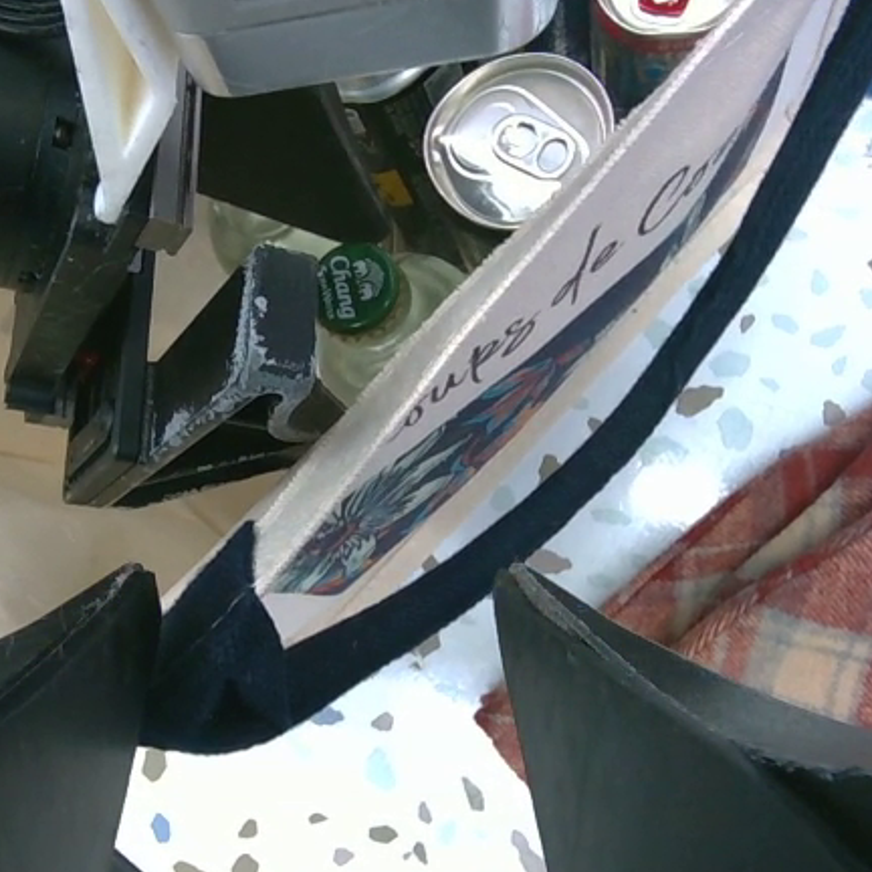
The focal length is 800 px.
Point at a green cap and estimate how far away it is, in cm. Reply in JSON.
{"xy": [358, 273], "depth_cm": 22.0}
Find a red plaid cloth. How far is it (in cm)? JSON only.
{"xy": [810, 590], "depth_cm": 28.1}
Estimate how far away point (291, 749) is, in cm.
38.9
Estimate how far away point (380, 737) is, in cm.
37.6
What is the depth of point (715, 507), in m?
0.34
